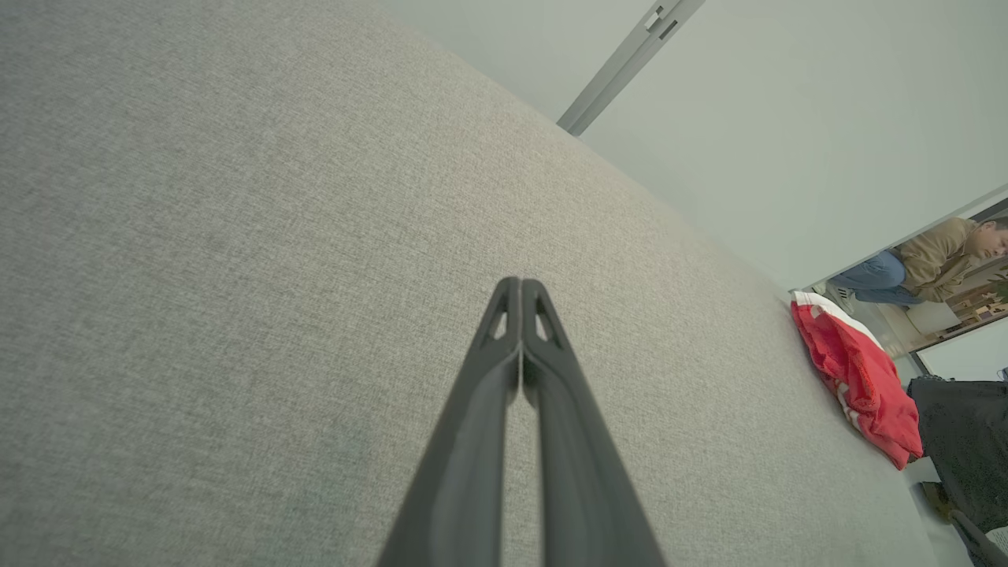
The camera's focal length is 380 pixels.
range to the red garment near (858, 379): 0.427 metres.
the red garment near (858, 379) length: 0.236 metres.
